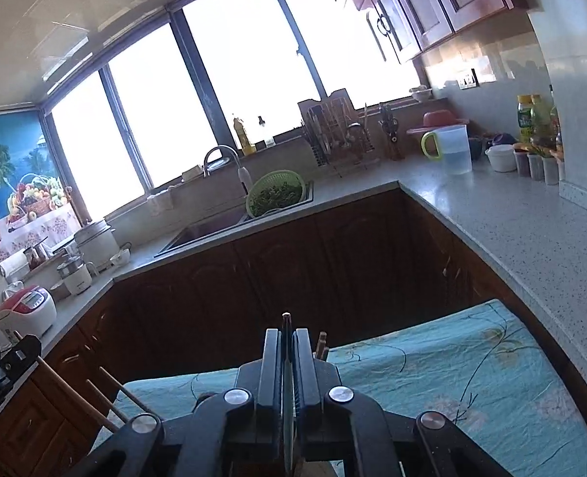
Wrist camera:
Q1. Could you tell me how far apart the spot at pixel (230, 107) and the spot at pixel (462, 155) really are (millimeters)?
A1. 1341 millimeters

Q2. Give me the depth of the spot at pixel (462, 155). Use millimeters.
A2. 888 millimeters

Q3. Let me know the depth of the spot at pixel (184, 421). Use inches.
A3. 2.6 inches

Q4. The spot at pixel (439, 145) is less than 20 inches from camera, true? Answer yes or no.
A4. no

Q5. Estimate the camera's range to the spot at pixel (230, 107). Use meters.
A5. 1.680 meters

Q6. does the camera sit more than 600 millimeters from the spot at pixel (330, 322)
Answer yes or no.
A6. yes

